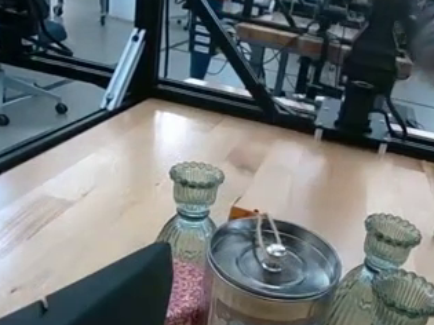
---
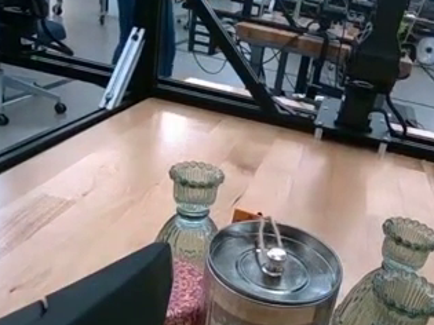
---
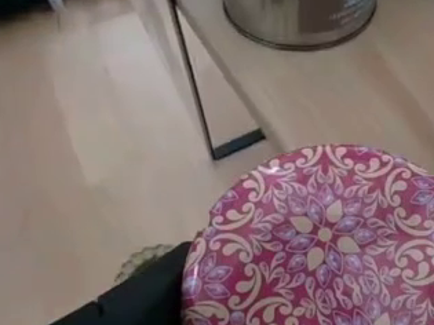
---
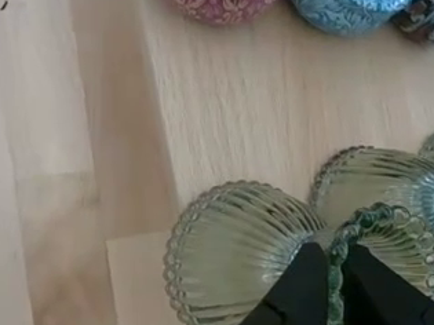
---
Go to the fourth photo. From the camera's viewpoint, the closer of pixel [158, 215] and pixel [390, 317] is pixel [390, 317].
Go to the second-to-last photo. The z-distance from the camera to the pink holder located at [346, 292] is 78 millimeters.
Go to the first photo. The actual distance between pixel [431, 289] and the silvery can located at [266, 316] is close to 91 millimeters.
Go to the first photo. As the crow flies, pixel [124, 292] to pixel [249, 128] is 636 millimeters.
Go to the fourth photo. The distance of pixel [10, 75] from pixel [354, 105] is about 222 millimeters.
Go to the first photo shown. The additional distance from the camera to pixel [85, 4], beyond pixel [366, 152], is 4147 millimeters.
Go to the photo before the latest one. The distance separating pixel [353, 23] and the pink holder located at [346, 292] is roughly 157 millimeters.
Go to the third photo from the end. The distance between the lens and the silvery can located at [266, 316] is 210 millimeters.
